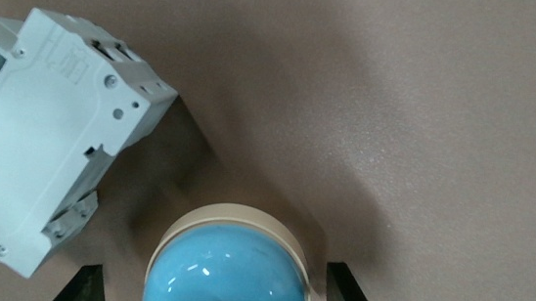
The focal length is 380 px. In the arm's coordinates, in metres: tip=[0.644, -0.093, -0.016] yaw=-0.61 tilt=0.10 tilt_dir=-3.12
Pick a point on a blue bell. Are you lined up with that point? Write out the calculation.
Blue bell: at (226, 292)
Where the gripper would land: (214, 270)
Error right in the image ≈ 0.010 m
Error up in the image ≈ 0.018 m, after correcting for the viewing angle (in raw pixels, the point is below the landing spot)
Image right, in the arm's axes = (cos(yaw), sin(yaw)) = (cos(-0.61), sin(-0.61)) = (0.820, -0.573)
Image up, in the arm's axes = (-sin(yaw), cos(yaw)) = (0.573, 0.820)
Move = error right × image right + error up × image up = 0.010 × (0.820, -0.573) + 0.018 × (0.573, 0.820) = (0.019, 0.009) m
New position = tip + move = (0.644, -0.093) + (0.019, 0.009) = (0.663, -0.084) m
Distance to move = √(0.019² + 0.009²) = 0.021 m
Lined up (within 0.02 m)? 0.021 ≥ 0.02, so no
